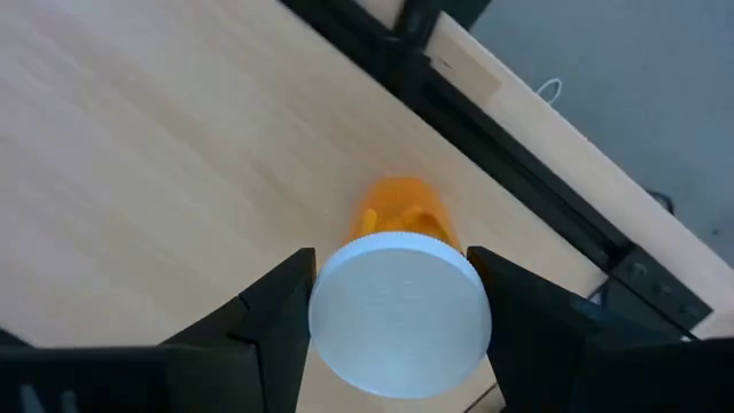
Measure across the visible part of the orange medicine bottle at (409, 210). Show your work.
Physical size ≈ 3.8 cm
Edge pixels: (358, 207), (449, 214)
Size in the image = √((449 - 358)² + (214 - 207)²) = 91 px
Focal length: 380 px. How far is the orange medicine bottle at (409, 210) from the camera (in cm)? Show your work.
Depth = focal length × physical size / size in the image = 380 × 3.8 / 91 = 15.9 cm
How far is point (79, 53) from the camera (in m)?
0.143
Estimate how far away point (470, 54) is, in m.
0.180
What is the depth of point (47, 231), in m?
0.163
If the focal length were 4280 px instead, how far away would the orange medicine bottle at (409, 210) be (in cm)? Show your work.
Depth = focal length × physical size / size in the image = 4280 × 3.8 / 91 = 178.7 cm
